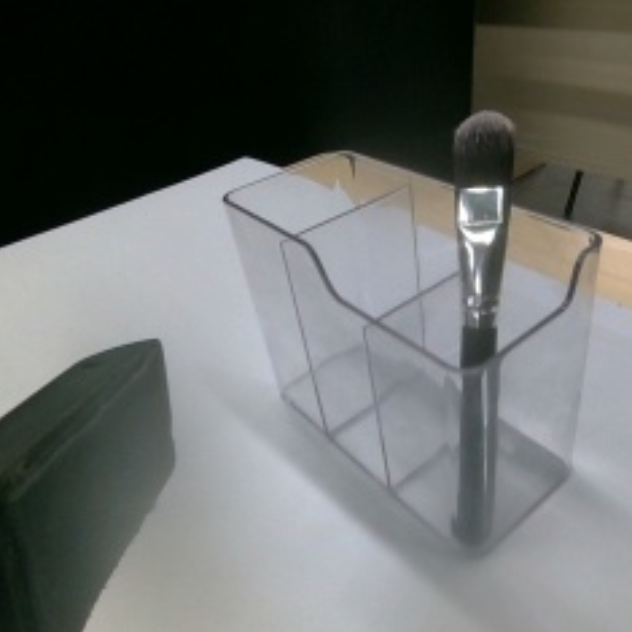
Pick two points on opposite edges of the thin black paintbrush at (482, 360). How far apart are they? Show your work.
True size ≈ 14.1 cm
Opposite edges: (481, 541), (484, 111)
Size in pixels = √((484 - 481)² + (541 - 111)²) = 430 px
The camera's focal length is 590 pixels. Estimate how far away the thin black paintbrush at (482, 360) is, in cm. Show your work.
Depth = focal length × true size / size in pixels = 590 × 14.1 / 430 = 19.3 cm
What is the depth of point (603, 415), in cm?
24.5
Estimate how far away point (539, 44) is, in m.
1.382
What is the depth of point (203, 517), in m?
0.223
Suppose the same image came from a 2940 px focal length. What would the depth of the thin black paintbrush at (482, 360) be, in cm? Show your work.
Depth = focal length × true size / size in pixels = 2940 × 14.1 / 430 = 96.4 cm
